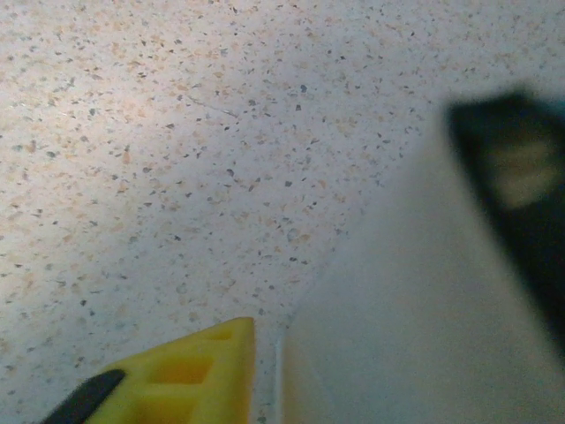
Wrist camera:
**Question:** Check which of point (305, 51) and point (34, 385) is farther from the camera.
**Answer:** Point (305, 51)

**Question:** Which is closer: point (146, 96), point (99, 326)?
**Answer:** Point (99, 326)

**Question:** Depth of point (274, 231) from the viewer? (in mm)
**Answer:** 143 mm

